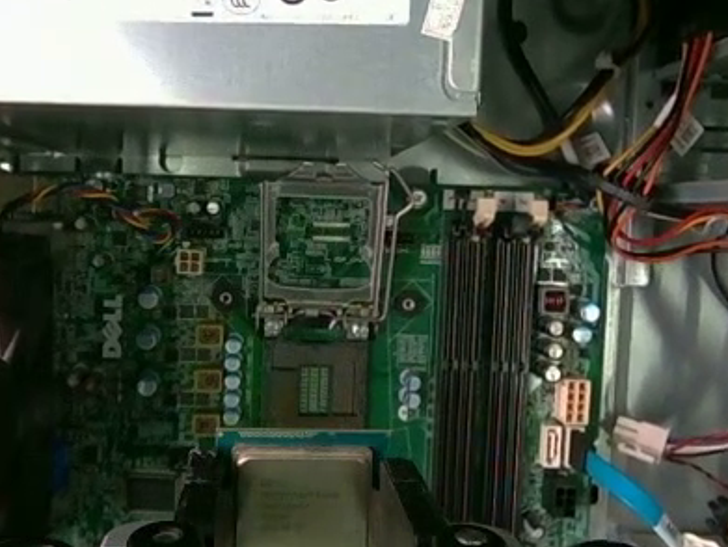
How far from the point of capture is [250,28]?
0.508 ft

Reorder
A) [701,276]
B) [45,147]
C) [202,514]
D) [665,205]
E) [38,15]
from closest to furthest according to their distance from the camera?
[202,514] < [38,15] < [45,147] < [665,205] < [701,276]

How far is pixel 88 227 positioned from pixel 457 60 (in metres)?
0.186

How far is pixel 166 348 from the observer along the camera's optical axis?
11.72 inches

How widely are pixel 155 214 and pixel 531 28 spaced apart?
0.572ft

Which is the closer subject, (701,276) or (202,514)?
(202,514)

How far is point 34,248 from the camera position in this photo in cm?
24.4

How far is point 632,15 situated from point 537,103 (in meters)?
0.051

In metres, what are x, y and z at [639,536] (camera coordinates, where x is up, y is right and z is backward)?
(-0.113, 0.117, -0.334)

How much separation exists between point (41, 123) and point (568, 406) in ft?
0.744

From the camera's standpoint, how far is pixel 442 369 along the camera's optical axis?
30.9 cm

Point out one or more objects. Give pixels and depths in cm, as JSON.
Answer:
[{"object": "green motherboard", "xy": [151, 434], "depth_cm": 30.0}, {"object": "white logo", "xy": [108, 332], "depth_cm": 29.5}]

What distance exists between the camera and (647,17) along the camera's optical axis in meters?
0.303

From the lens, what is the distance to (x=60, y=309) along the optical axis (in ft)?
0.958

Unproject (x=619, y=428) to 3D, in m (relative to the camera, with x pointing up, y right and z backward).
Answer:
(-0.065, 0.105, -0.323)

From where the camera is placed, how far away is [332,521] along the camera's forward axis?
0.162 metres

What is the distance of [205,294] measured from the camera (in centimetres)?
29.7

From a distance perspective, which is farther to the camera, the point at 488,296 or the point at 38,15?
the point at 488,296
